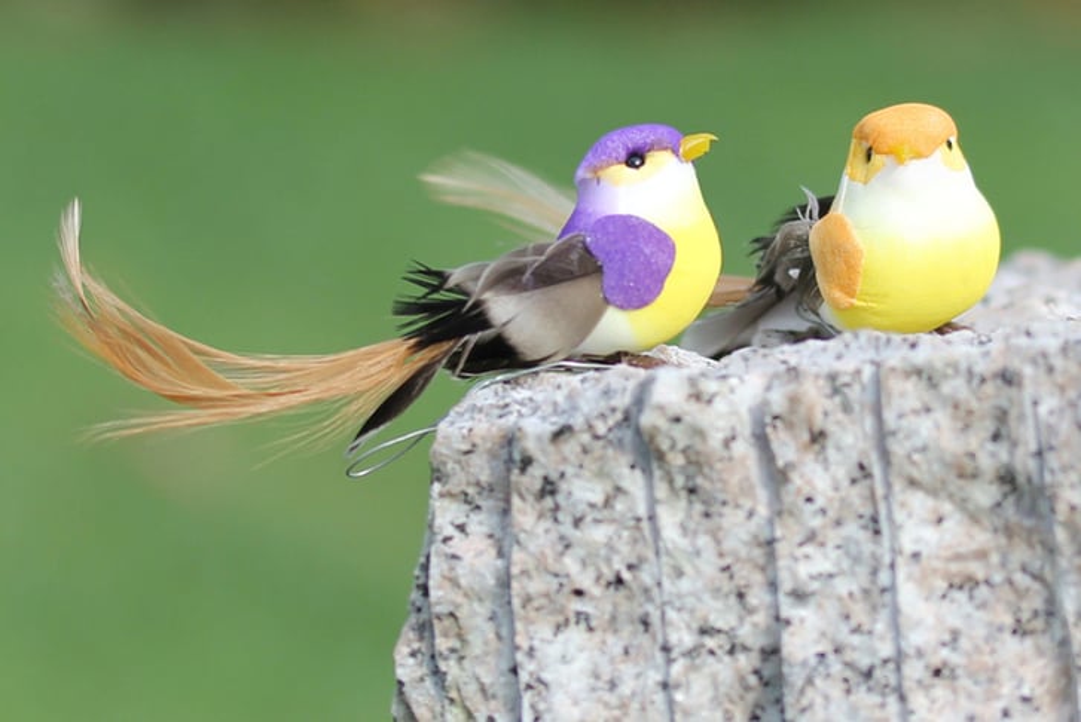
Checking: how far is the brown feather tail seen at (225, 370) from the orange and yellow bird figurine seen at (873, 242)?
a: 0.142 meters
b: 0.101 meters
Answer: a
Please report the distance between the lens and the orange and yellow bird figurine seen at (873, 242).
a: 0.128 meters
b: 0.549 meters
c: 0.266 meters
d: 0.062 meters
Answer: b
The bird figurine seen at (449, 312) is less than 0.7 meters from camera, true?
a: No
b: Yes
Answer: b
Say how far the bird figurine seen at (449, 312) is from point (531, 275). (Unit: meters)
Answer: 0.020 meters
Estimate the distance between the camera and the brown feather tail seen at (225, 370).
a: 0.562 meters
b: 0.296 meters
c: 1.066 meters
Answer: a
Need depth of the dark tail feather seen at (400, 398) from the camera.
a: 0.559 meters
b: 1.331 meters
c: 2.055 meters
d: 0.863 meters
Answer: a
